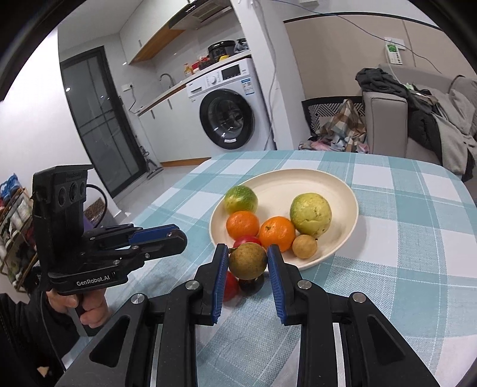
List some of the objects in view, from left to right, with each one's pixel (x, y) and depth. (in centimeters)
1. white washing machine: [228, 101]; 126.0 cm
2. red fruit: [232, 288]; 16.5 cm
3. green citrus fruit: [240, 197]; 23.7 cm
4. red fruit: [246, 238]; 19.6 cm
5. cream round plate: [275, 191]; 29.7 cm
6. green citrus fruit: [310, 213]; 18.0 cm

